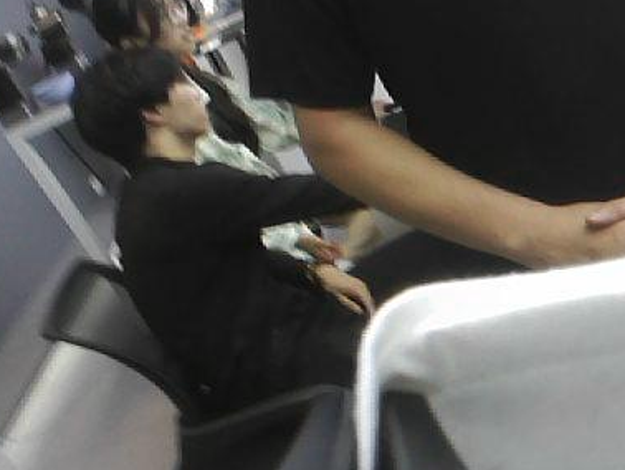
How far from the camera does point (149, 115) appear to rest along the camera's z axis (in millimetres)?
1489

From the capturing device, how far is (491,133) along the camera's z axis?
0.804 meters

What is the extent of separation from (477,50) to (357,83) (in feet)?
0.418

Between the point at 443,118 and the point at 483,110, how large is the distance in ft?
0.141

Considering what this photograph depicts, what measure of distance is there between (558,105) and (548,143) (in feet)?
0.138

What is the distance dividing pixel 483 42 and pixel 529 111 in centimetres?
8.4

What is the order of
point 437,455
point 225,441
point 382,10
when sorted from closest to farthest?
point 437,455 < point 382,10 < point 225,441

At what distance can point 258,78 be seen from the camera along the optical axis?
2.737 ft

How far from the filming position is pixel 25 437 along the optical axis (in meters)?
3.193

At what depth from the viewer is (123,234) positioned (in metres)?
1.446

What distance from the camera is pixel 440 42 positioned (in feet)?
2.499

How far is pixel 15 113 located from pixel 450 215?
9.345ft

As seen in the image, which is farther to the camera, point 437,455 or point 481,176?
point 481,176

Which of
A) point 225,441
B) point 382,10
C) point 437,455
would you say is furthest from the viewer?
point 225,441

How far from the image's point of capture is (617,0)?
0.729 meters

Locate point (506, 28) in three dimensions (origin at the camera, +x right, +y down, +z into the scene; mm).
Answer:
(178, -189, 741)

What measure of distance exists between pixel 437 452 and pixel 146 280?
138.6 centimetres

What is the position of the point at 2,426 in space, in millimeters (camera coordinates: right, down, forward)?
(-1154, 716, 3174)

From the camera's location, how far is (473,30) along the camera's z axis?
0.747 meters

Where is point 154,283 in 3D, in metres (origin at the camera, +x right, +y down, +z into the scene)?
(-0.273, 0.085, 1.446)

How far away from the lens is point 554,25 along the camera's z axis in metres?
0.737
